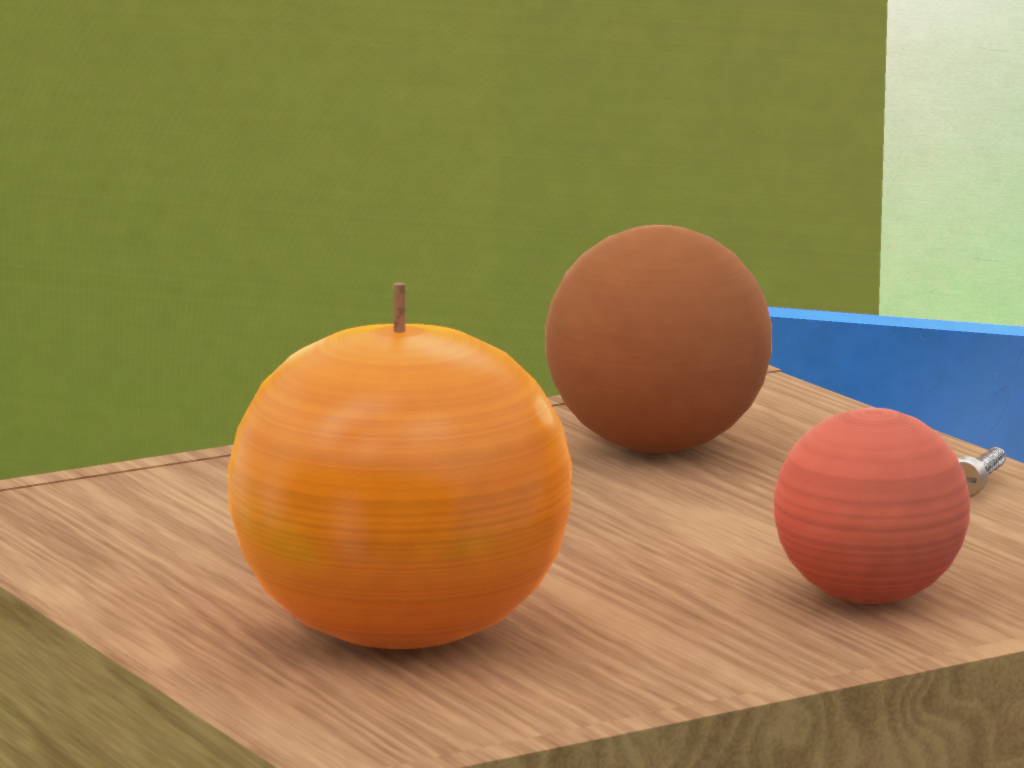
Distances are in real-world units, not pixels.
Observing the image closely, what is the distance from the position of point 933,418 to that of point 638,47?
9.138ft

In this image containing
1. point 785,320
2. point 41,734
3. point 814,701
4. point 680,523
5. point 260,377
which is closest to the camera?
point 814,701

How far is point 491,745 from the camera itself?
735mm

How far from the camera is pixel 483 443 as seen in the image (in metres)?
0.762

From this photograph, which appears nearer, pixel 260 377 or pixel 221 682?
pixel 221 682

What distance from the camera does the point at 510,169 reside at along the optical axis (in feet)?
15.624

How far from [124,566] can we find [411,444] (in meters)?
0.116

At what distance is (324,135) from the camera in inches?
190.24

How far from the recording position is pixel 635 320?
35.79 inches

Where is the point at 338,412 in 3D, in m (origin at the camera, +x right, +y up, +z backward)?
(-0.035, -0.006, -0.762)

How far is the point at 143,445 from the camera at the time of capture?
5.024 metres

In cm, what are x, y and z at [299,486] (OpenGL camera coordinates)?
(-4.3, -2.1, -76.2)

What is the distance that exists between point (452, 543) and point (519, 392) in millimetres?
37

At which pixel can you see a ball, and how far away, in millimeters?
(871,506), 798 millimeters

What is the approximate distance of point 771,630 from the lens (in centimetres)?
80.4

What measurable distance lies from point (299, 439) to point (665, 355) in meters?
0.166

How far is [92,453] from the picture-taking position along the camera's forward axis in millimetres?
5051

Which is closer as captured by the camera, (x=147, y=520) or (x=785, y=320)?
(x=147, y=520)
